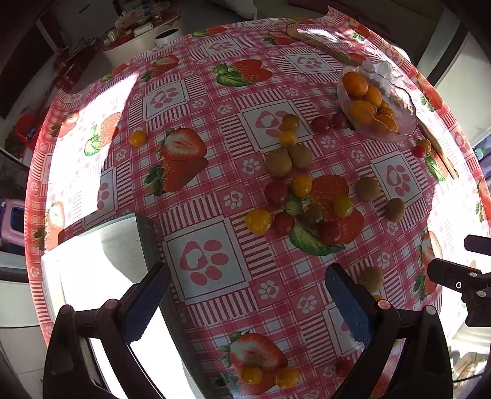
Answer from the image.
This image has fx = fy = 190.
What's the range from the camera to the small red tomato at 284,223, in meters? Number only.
0.168
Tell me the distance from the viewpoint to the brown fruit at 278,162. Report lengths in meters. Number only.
0.176
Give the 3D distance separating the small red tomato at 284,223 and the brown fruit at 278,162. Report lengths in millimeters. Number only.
58
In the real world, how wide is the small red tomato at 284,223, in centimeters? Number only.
1.9
